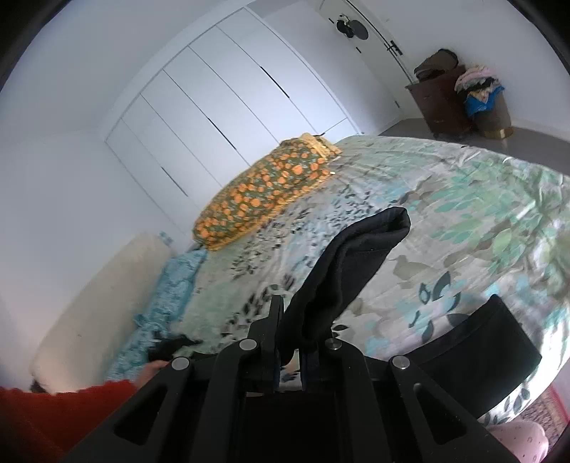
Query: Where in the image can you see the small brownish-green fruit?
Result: No small brownish-green fruit in view, so I can't say.
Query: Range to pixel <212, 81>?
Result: ~1.78 meters
